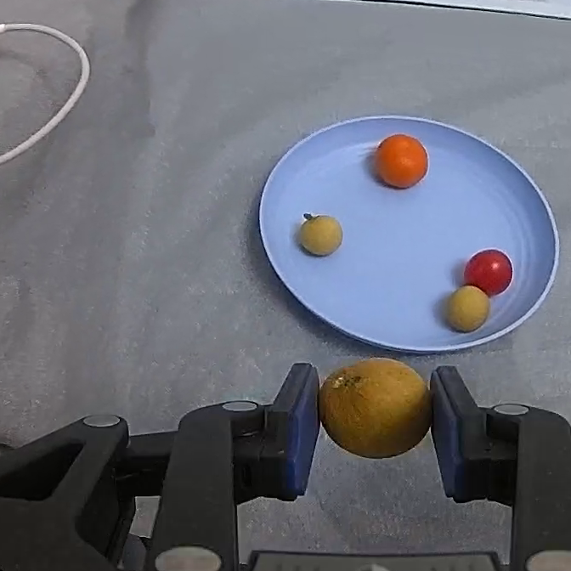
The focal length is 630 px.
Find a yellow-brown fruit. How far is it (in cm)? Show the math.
Pixel: (375, 408)
Edges: (375, 358), (375, 459)
Span in pixels = 459 − 358 = 101 px
True span ≈ 2.2 cm
Distance from the camera = focal length × true span ÷ span in pixels = 630 × 2.2 ÷ 101 = 13.7 cm
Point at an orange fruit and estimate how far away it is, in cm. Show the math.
Pixel: (401, 159)
Edges: (371, 161), (428, 161)
Span in pixels = 428 − 371 = 57 px
True span ≈ 4.0 cm
Distance from the camera = focal length × true span ÷ span in pixels = 630 × 4.0 ÷ 57 = 44.2 cm
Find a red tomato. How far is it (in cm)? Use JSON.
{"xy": [488, 272], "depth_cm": 39.0}
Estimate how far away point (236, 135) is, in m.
0.473
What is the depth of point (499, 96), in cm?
54.3
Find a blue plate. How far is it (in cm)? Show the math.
Pixel: (312, 187)
Edges: (259, 235), (558, 235)
Span in pixels = 558 − 259 = 299 px
True span ≈ 19.9 cm
Distance from the camera = focal length × true span ÷ span in pixels = 630 × 19.9 ÷ 299 = 41.9 cm
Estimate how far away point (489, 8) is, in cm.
63.7
